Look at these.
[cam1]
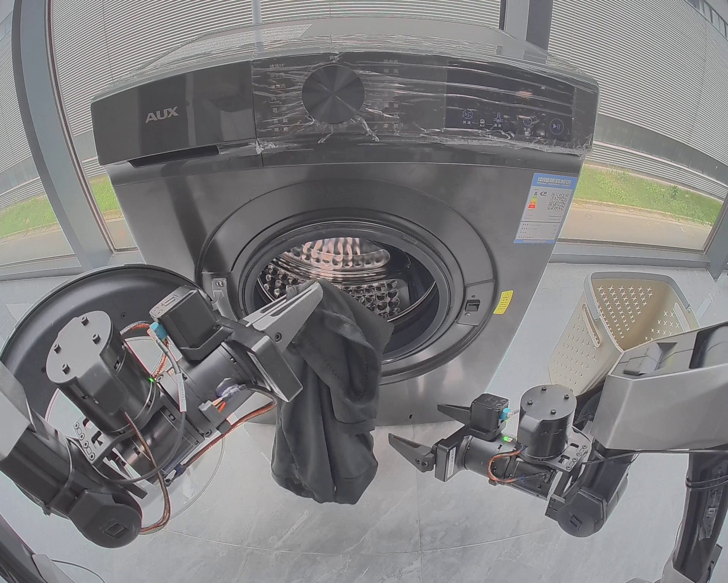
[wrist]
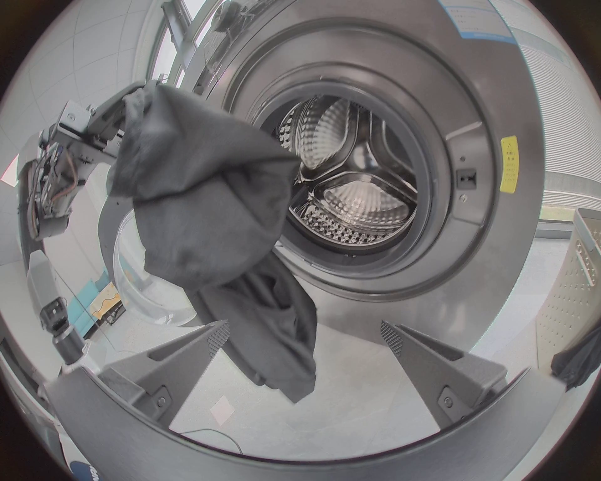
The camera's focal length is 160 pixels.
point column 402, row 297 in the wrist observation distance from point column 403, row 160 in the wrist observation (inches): 14
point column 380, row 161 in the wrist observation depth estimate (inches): 15
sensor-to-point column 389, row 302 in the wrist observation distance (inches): 11
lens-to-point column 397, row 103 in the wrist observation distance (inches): 5
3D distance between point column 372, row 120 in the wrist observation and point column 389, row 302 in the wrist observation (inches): 17
